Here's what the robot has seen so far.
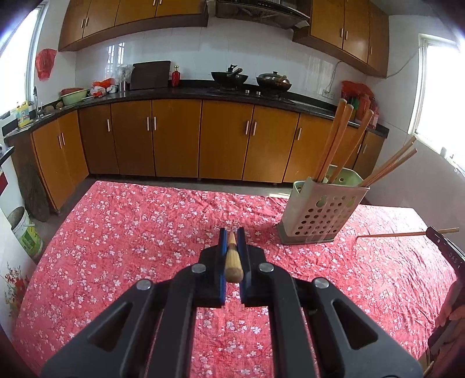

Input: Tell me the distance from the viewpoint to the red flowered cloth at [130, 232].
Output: Approx. 281 millimetres.
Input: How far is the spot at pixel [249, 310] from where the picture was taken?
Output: Approx. 203 millimetres.
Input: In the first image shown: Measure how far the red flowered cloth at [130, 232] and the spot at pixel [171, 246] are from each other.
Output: Approx. 84 millimetres.
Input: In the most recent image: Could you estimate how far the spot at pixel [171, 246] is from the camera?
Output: Approx. 275 millimetres.
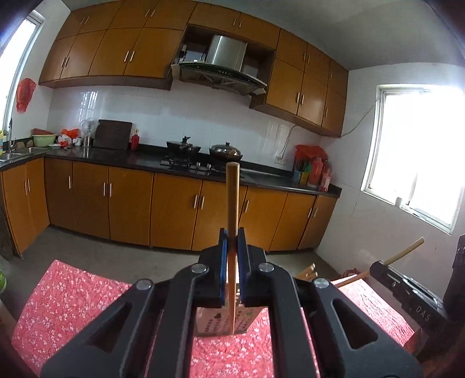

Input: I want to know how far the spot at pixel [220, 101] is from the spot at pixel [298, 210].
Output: Approx. 1391 millimetres.
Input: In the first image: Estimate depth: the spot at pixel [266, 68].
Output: Approx. 1478 millimetres.
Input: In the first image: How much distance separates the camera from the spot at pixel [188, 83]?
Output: Approx. 1495 millimetres.
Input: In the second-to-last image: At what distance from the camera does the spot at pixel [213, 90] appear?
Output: Approx. 1343 millimetres.
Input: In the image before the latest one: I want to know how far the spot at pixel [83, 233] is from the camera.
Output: Approx. 246 millimetres.
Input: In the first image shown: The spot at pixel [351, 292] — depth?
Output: Approx. 221 millimetres.
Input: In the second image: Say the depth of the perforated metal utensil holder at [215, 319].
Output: Approx. 284 millimetres.
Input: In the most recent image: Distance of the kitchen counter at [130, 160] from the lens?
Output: Approx. 1263 millimetres.
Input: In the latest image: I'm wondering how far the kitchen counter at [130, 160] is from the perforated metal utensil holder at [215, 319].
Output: Approx. 1346 millimetres.
